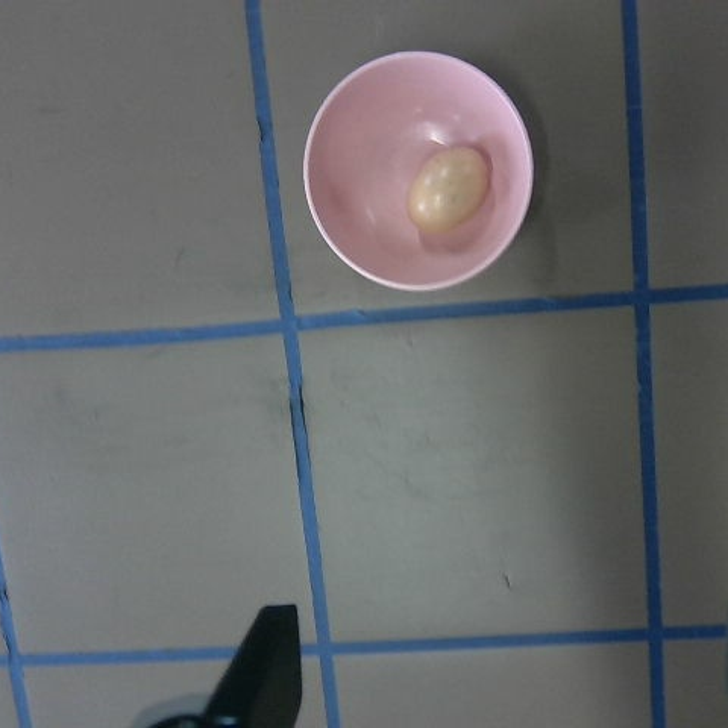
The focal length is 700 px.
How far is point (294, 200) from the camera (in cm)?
46.8
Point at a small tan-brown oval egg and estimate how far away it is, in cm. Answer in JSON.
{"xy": [446, 193], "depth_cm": 42.3}
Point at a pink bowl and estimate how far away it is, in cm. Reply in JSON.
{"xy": [413, 105], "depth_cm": 43.4}
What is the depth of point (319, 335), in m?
0.481
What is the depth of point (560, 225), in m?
0.462
